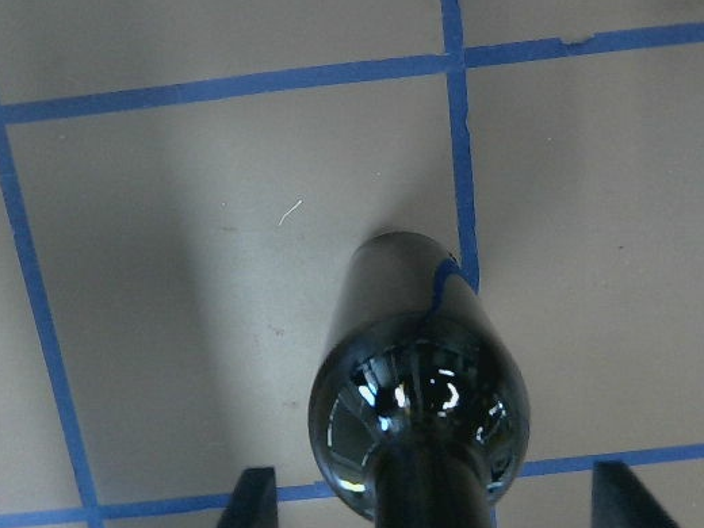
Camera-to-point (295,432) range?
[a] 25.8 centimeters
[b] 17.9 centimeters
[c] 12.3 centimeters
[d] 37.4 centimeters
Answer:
d
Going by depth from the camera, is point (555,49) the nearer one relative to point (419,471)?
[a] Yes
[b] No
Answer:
b
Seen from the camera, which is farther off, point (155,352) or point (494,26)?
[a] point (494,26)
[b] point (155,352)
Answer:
b
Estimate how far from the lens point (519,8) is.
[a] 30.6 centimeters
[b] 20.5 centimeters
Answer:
a
